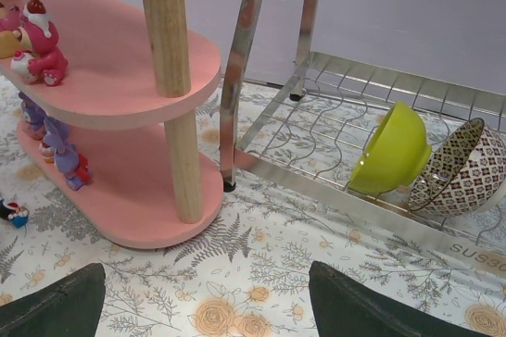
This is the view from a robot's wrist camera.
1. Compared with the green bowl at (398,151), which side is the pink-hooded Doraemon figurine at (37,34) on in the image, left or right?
left
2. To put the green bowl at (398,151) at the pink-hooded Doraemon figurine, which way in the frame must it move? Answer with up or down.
up
